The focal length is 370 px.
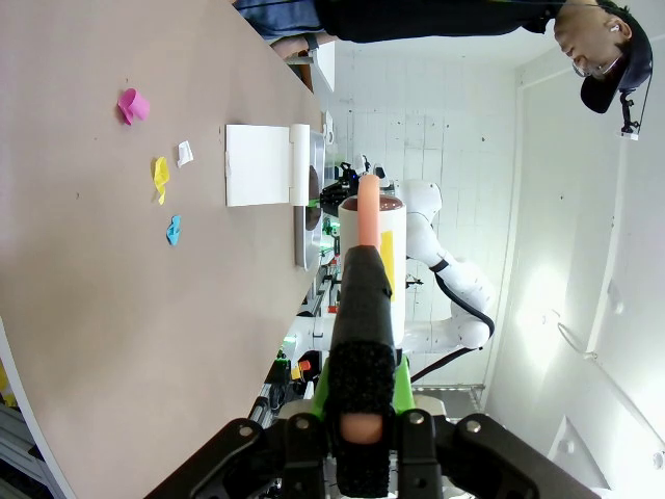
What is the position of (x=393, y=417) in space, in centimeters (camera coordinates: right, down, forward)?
(1.6, 4.3, 10.4)

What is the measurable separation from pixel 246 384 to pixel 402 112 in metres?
3.73

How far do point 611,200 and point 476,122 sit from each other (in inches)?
76.84

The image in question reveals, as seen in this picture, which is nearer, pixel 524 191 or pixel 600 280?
pixel 600 280

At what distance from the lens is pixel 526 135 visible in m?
3.33

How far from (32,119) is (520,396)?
4.01 metres

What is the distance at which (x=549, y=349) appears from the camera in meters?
2.87

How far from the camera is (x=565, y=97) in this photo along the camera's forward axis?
247.4 cm

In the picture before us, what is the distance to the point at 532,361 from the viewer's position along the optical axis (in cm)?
319.1

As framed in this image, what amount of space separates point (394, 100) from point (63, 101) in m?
3.96

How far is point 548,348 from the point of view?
113.75 inches

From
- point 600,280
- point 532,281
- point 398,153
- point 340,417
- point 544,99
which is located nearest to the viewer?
point 340,417

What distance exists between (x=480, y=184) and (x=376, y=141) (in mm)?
1206

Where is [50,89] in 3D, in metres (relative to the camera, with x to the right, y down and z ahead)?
(-0.165, -0.103, 0.150)

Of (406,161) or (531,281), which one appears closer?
(531,281)

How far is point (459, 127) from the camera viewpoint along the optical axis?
3.63 m

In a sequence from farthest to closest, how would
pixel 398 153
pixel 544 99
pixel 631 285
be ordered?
pixel 398 153
pixel 544 99
pixel 631 285

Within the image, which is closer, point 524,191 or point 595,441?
point 595,441

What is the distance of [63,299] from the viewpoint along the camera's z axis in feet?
0.61

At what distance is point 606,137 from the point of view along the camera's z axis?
2.00m

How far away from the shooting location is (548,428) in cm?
268.9

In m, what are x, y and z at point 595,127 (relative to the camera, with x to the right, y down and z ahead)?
(1.821, -1.016, 2.109)

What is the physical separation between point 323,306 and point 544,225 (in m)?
2.12
